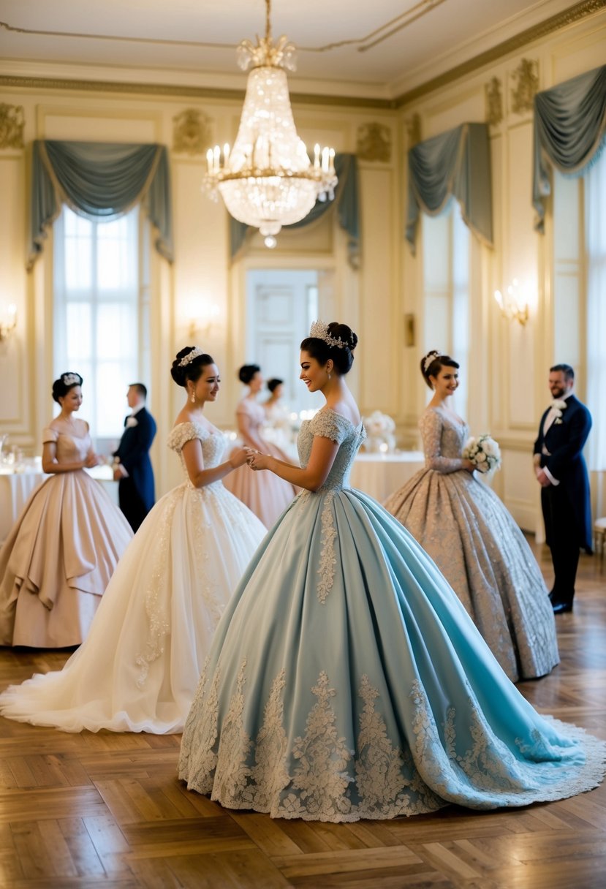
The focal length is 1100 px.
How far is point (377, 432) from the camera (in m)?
9.27
